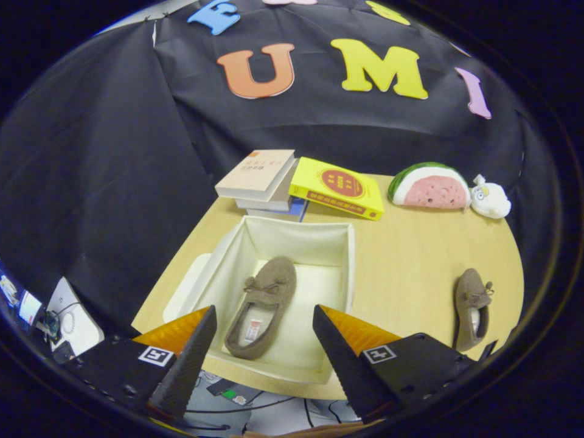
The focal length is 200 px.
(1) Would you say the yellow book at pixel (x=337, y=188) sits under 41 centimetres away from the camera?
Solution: No.
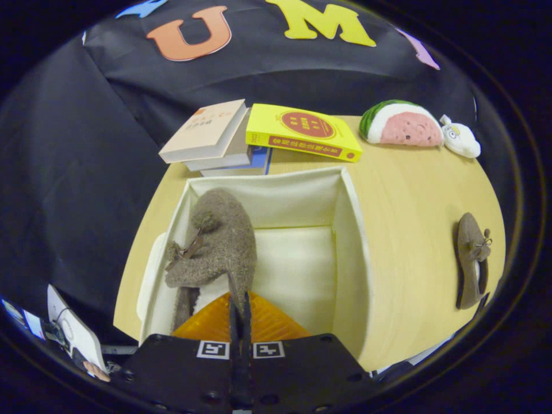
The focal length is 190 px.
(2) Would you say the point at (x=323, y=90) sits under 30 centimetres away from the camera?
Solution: No.
